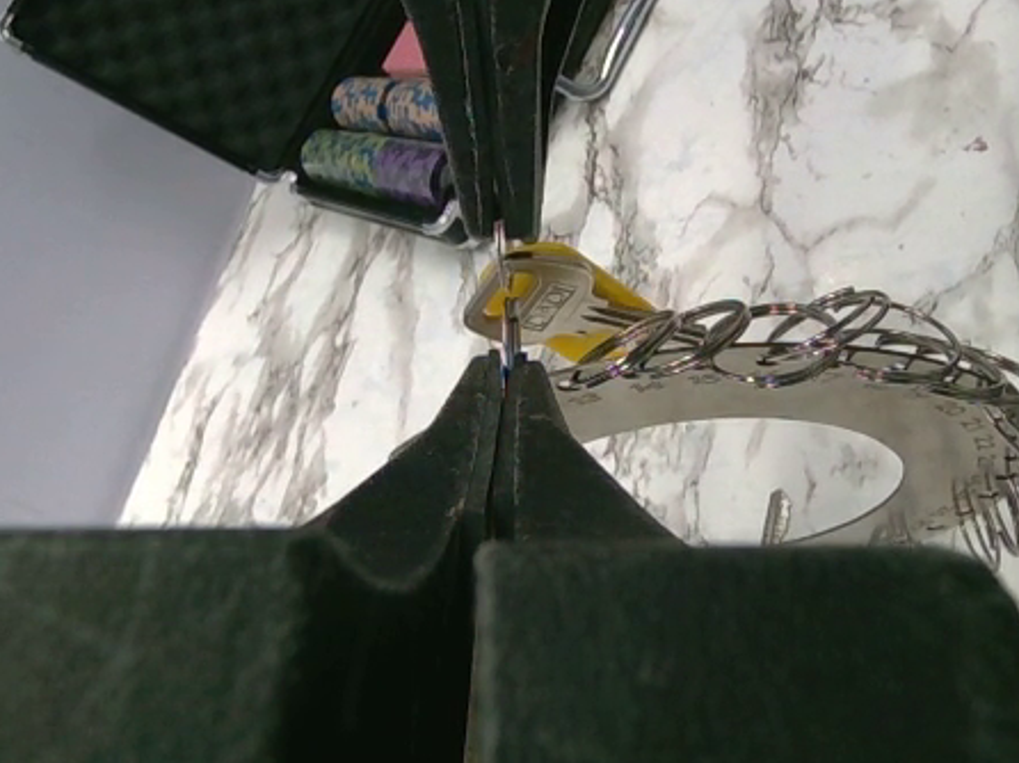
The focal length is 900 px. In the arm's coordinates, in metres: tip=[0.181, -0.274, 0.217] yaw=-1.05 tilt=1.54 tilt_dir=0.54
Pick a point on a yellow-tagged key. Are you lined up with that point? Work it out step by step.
Yellow-tagged key: at (549, 272)
Going straight down, the gripper lands at: (960, 635)
Offset right in the image ≈ 0.011 m (measured in the arm's xy plane; from this camera angle, the point appears left of the landing spot)
Offset up in the image ≈ 0.017 m
Image right, in the arm's axes = (cos(yaw), sin(yaw)) = (cos(-1.05), sin(-1.05)) = (0.498, -0.867)
Image up, in the arm's axes = (-sin(yaw), cos(yaw)) = (0.867, 0.498)
Move = offset right * image right + offset up * image up = 0.011 * (0.498, -0.867) + 0.017 * (0.867, 0.498) = (0.020, -0.001) m
Target = tip + move = (0.181, -0.274) + (0.020, -0.001) = (0.201, -0.275) m
Distance to move = sqrt(0.020^2 + (-0.001)^2) = 0.02002 m
Lined up (within 0.02 m)? 0.02002 >= 0.02, so no
